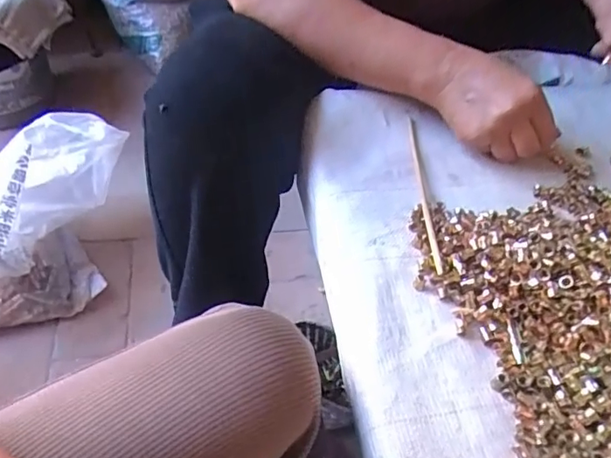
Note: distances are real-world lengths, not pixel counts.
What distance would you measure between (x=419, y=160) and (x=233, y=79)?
7.71 inches

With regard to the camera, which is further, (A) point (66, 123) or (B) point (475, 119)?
(A) point (66, 123)

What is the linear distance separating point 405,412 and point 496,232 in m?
0.169

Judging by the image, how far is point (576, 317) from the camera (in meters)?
0.393

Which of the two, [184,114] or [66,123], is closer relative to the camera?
[184,114]

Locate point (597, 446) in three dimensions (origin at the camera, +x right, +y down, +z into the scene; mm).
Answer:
(181, 135, 344)

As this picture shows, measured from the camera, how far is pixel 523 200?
1.647ft

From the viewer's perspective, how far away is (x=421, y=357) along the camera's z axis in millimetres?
386

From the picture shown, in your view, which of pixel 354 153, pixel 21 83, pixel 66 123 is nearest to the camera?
pixel 354 153

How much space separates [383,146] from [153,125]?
0.750 ft

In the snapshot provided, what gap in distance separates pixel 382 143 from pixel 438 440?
11.63 inches

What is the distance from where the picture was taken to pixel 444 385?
374 millimetres

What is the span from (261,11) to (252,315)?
37.0cm

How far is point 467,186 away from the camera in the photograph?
51.4 centimetres

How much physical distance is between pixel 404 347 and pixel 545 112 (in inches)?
10.65

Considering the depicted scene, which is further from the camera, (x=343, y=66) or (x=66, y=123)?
(x=66, y=123)

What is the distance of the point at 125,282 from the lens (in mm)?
929

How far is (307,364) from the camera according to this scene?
348mm

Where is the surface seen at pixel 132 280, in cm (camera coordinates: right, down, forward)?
(-30.6, 9.0, 92.5)

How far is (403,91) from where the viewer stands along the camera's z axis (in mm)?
571

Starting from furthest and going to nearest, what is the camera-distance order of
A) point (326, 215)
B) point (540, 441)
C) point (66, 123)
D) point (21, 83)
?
point (21, 83) → point (66, 123) → point (326, 215) → point (540, 441)

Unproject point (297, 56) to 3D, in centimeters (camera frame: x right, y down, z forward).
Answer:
(-0.8, -17.0, 52.7)

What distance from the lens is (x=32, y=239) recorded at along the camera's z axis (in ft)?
2.793
